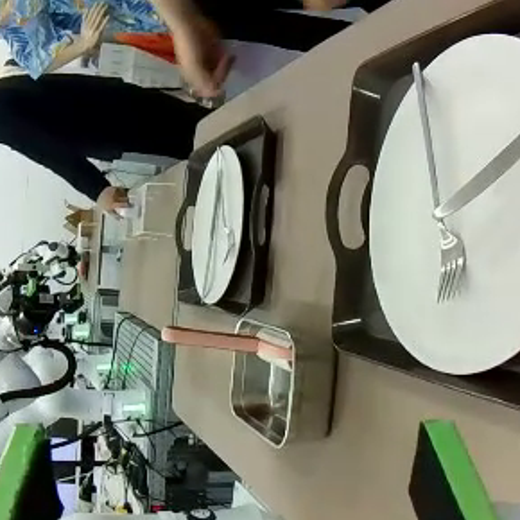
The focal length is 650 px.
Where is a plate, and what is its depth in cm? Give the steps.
Position in the image: (207, 241)
Edge pixels: (210, 302), (225, 147)
Size in pixels = √((225 - 210)² + (302 - 147)²) = 156 px
Physical size ≈ 26.3 cm
Depth = focal length · physical size / size in pixels = 650 · 26.3 / 156 = 109.6 cm
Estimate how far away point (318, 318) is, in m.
0.74
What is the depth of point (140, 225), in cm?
247.5
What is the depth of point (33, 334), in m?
1.29
